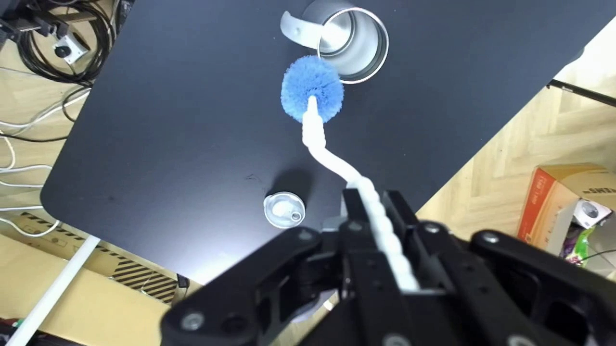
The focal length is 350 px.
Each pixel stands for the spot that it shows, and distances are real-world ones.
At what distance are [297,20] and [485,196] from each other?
1.466 meters

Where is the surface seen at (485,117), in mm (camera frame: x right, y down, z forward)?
(361, -118, 725)

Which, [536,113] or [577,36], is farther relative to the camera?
[536,113]

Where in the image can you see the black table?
[182, 129]

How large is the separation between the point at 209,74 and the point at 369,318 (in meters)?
0.632

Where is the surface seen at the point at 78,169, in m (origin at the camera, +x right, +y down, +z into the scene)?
(-0.460, -0.010, 0.703)

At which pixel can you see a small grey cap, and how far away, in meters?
(284,209), 0.767 meters

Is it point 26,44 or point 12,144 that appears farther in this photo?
point 12,144

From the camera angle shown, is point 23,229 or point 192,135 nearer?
point 192,135

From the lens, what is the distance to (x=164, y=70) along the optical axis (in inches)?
24.72

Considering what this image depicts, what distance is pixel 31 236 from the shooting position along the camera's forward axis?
1505 millimetres

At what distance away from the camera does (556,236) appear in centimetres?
154.1

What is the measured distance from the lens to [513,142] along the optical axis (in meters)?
1.592

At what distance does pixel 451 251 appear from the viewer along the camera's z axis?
0.107 meters

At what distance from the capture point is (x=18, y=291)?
1.306 metres

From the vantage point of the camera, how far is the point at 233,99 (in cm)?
66.2

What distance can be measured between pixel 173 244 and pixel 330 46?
0.551m

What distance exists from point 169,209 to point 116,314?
956 mm

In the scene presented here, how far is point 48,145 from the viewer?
1.457m
